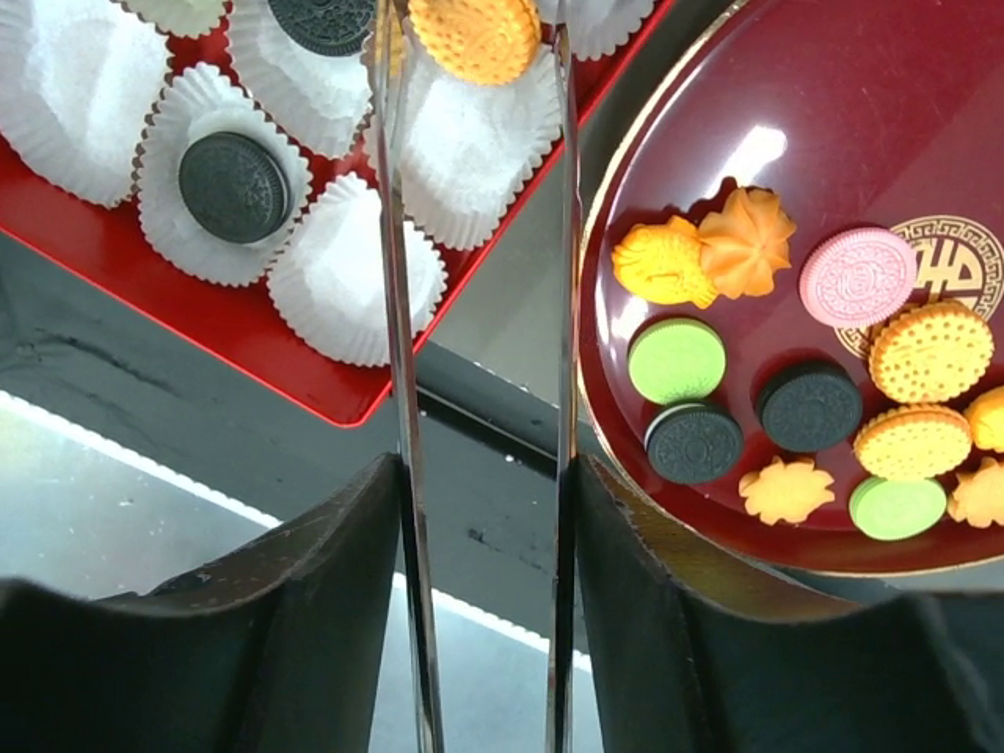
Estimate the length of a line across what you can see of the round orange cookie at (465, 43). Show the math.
True size ≈ 4.3 cm
Endpoints: (421, 43), (540, 43)
Size in the image = 540 - 421 = 119 px
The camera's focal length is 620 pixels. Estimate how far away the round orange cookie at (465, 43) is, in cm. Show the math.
Depth = focal length × true size / size in the image = 620 × 4.3 / 119 = 22.4 cm
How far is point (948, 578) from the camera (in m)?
0.356
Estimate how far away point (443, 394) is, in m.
0.336
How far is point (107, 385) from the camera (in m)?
0.331
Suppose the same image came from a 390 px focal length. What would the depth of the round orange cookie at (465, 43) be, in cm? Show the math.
Depth = focal length × true size / size in the image = 390 × 4.3 / 119 = 14.1 cm
